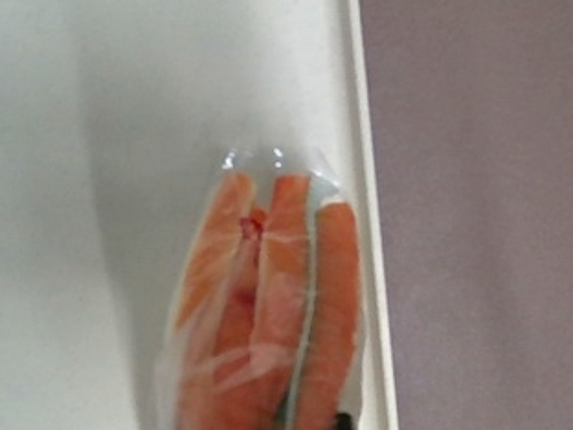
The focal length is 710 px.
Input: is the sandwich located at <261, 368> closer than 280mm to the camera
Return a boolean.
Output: True
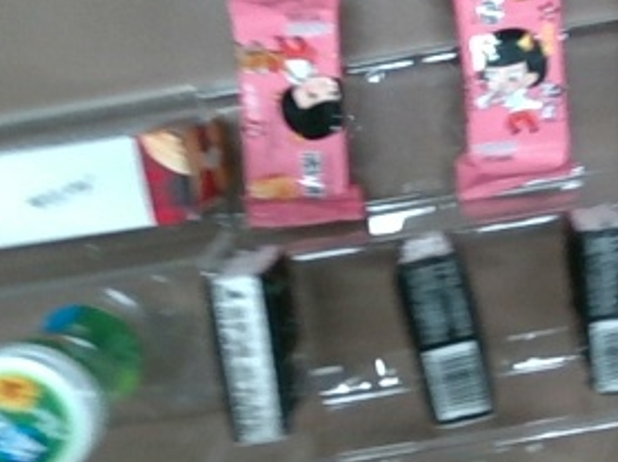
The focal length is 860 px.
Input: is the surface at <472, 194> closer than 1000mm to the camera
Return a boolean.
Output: True
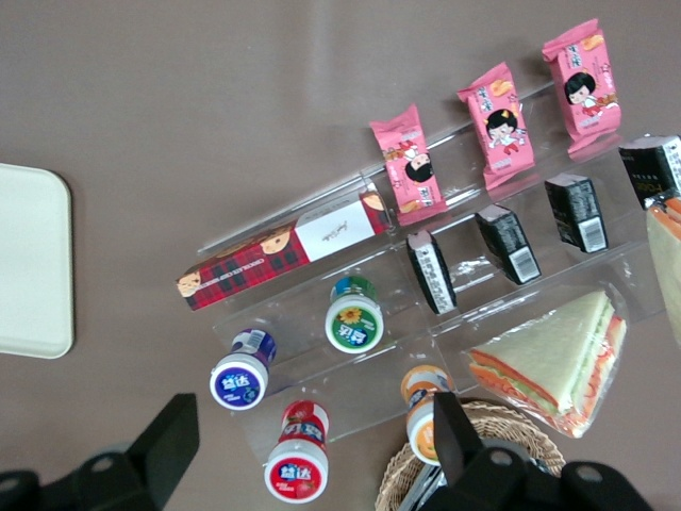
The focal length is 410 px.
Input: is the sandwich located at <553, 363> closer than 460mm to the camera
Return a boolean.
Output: True
